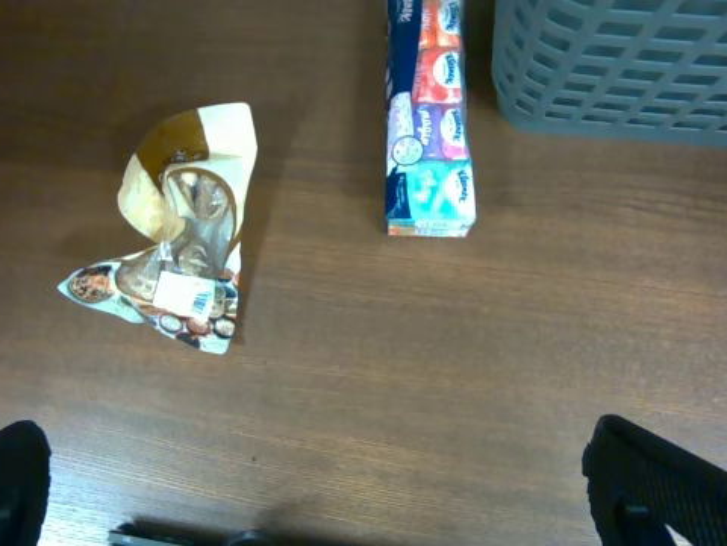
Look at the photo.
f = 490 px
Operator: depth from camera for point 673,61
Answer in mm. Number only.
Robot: 341
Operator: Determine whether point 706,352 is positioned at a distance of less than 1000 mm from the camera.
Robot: yes
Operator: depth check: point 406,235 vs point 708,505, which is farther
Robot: point 406,235
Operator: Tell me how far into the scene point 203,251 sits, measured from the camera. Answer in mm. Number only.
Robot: 425
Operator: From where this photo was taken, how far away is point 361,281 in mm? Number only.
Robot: 447
